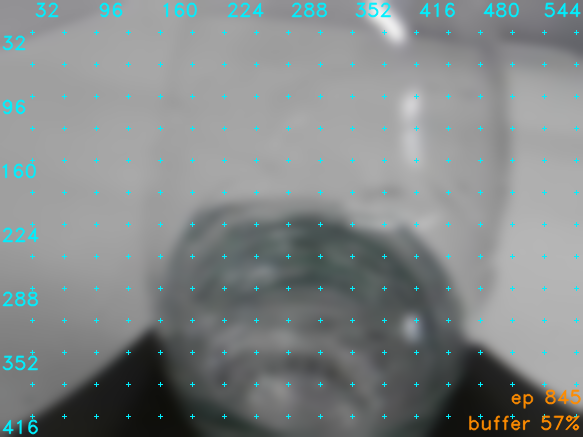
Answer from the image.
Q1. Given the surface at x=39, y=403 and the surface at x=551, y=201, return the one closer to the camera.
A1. surface at x=39, y=403

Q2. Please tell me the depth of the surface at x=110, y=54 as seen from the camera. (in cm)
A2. 37.9

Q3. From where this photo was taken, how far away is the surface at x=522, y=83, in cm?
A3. 37.1

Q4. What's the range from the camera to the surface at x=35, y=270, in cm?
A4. 18.1

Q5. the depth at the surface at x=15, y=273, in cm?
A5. 17.8

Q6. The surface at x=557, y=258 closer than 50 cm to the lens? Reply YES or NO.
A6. YES

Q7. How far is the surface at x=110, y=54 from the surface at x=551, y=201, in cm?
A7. 34.4

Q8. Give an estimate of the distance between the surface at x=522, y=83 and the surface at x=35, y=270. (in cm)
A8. 37.0

